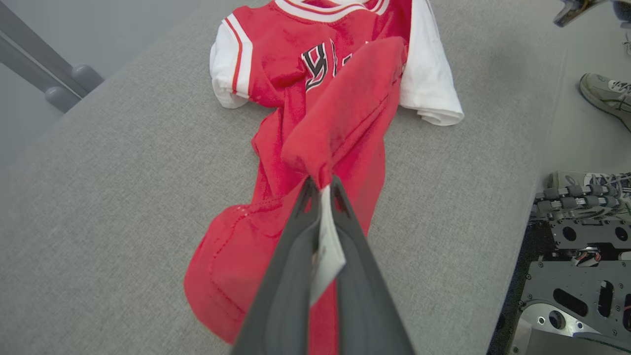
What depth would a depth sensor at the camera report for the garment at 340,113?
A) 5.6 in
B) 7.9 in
A)
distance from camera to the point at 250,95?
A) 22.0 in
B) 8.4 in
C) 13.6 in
B)
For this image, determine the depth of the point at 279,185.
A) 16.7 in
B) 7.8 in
B)
